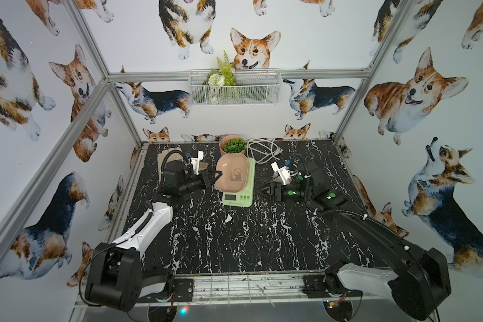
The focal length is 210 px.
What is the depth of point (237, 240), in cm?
87.6
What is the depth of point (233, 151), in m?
1.015
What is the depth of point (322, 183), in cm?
61.1
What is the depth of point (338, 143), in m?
1.265
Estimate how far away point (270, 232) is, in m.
0.892
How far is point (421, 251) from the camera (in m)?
0.431
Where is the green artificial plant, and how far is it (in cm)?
(233, 146), 102.7 cm
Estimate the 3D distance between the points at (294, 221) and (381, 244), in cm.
47.5
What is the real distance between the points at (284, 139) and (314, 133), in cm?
18.2
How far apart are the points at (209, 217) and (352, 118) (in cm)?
92.1
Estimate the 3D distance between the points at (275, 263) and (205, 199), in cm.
41.0
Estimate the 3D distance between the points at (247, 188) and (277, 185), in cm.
11.3
